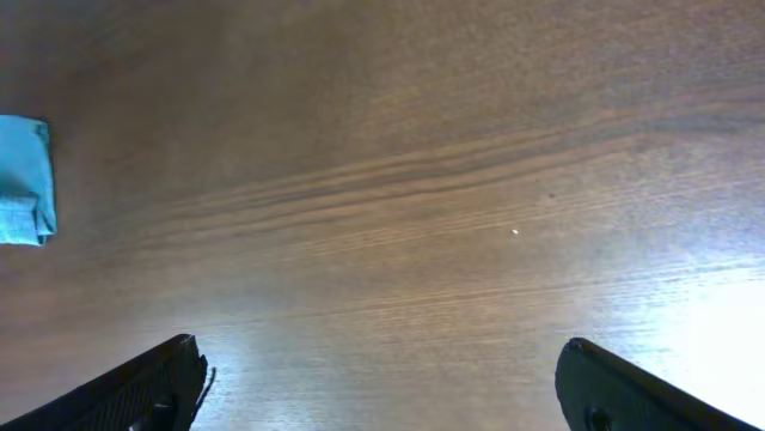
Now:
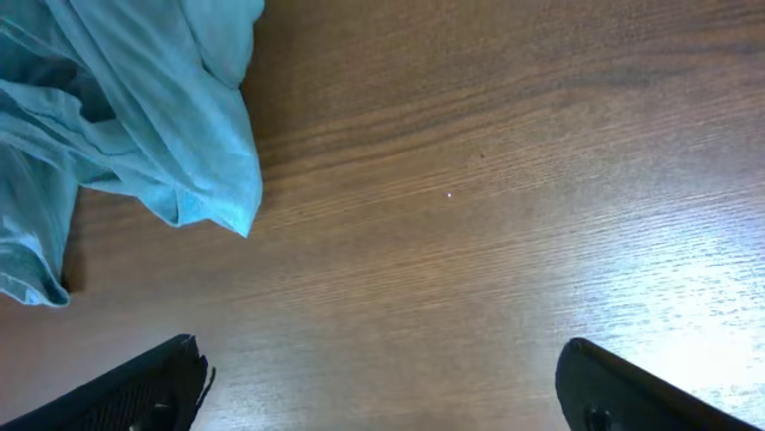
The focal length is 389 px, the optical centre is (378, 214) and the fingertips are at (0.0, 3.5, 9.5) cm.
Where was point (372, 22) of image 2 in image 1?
[449, 62]
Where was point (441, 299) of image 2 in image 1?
[501, 335]
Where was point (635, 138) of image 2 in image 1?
[719, 186]
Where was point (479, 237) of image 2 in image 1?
[545, 276]
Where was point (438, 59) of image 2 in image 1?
[512, 99]
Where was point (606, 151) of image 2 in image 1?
[686, 198]
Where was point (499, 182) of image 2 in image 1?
[568, 222]
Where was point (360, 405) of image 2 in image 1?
[411, 429]
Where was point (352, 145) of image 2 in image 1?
[423, 177]
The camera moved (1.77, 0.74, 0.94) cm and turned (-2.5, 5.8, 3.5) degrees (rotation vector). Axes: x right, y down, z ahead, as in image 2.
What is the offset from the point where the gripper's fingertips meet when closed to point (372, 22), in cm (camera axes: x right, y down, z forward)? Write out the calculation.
Same point in image 1: (449, 62)
Lens distortion: small
With the camera's turn undone = (449, 62) rotated by (2.5, -5.8, -3.5) degrees = (400, 41)
Parallax in x = 400 - 372 = 28 px
Pixels from centre = 400 - 378 = 22 px
Depth = (focal length × move right - pixels from centre × move ahead) / parallax = (389 × 1.77 - 22 × 0.94) / 28 = (688.53 - 20.68) / 28 = 667.85 / 28 = 23.9 cm
Right of the camera = (x - centre x) × depth / focal length = (372 - 378) × 23.9 / 389 = -0.4 cm
Down from the camera = (y - centre y) × depth / focal length = (22 - 214) × 23.9 / 389 = -11.8 cm
From the fingertips = (right, down, depth) - fingertips = (-0.4, -11.8, 23.9) - (0.0, 3.5, 9.5) = (-0.4, -15.3, 14.4) cm
Between the fingers? no
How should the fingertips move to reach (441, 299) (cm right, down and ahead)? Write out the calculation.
Same point in image 1: (501, 335)
Lens distortion: small
With the camera's turn undone = (501, 335) rotated by (2.5, -5.8, -3.5) degrees = (464, 307)
Parallax in x = 464 - 441 = 23 px
Pixels from centre = 464 - 378 = 86 px
Depth = (focal length × move right - pixels from centre × move ahead) / parallax = (389 × 1.77 - 86 × 0.94) / 23 = (688.53 - 80.84) / 23 = 607.69 / 23 = 26.4 cm
Right of the camera = (x - centre x) × depth / focal length = (441 - 378) × 26.4 / 389 = 4.3 cm
Down from the camera = (y - centre y) × depth / focal length = (299 - 214) × 26.4 / 389 = 5.8 cm
From the fingertips = (right, down, depth) - fingertips = (4.3, 5.8, 26.4) - (0.0, 3.5, 9.5) = (4.3, 2.3, 16.9) cm
Between the fingers? no
